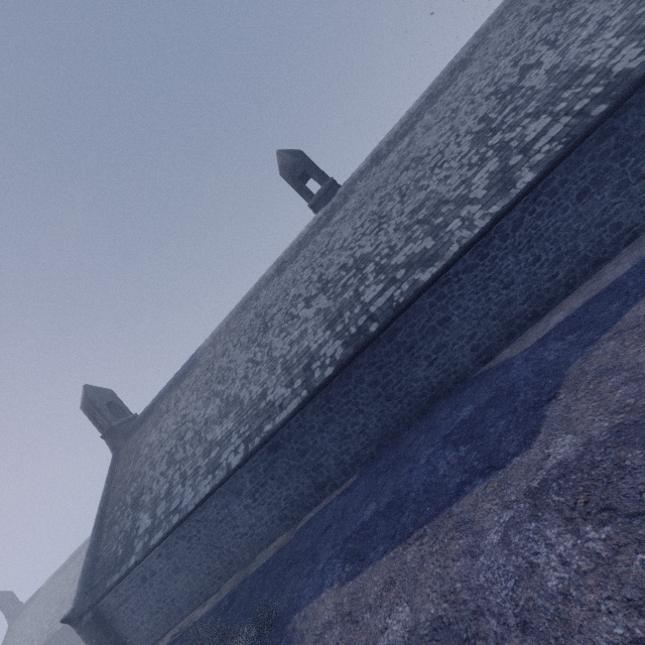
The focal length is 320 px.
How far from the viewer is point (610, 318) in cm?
626

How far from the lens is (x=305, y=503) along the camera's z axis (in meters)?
11.0

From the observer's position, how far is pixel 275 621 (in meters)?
6.95

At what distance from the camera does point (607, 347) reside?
222 inches

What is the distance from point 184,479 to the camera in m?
13.2

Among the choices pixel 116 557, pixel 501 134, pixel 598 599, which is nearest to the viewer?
pixel 598 599

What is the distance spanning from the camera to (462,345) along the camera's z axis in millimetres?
9414

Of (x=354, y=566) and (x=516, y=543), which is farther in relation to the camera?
(x=354, y=566)

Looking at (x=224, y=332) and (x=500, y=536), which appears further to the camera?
(x=224, y=332)

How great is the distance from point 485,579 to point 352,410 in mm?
6570

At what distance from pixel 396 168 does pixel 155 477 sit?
17.6m

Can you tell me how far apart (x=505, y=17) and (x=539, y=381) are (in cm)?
1596

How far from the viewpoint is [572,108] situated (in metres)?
8.72

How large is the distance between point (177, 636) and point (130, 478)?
788cm

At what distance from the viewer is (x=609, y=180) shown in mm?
8250

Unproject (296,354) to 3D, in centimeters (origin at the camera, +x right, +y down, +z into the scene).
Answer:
(-96, 118, 1199)

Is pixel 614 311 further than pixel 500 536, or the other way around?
pixel 614 311

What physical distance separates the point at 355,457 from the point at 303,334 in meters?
4.68

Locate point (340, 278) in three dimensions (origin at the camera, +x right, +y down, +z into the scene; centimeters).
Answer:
(68, -170, 1251)

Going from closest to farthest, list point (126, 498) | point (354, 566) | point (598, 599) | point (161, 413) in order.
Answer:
point (598, 599) < point (354, 566) < point (126, 498) < point (161, 413)

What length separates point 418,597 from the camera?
14.6ft

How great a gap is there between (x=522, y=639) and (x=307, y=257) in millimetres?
14021

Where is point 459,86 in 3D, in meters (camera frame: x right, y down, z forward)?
(5.70, -9.87, 13.47)
